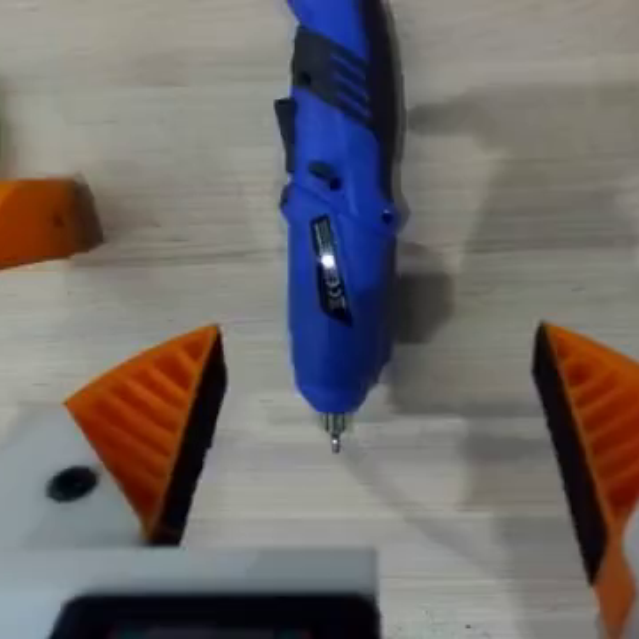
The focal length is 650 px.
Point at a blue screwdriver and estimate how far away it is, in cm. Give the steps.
Location: (336, 231)
Edges: (286, 225), (400, 224)
Span in pixels = sqrt((400 - 286)^2 + (225 - 224)^2) = 114 px
Real span: about 5.3 cm
Distance = focal length * real span / span in pixels = 650 * 5.3 / 114 = 30.2 cm
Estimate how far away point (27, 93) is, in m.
0.334
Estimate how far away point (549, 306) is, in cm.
33.2
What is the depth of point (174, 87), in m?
0.328
